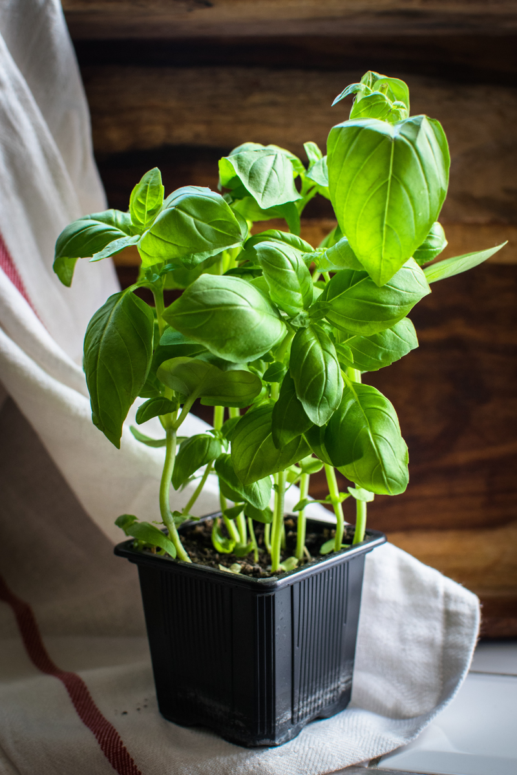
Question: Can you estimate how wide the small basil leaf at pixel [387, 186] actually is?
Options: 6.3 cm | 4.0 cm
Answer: 6.3 cm

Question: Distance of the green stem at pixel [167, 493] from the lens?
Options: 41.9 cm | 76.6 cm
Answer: 41.9 cm

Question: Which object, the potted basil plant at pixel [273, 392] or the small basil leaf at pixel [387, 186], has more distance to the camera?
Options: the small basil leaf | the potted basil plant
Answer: the potted basil plant

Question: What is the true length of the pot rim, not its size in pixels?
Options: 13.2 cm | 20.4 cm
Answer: 13.2 cm

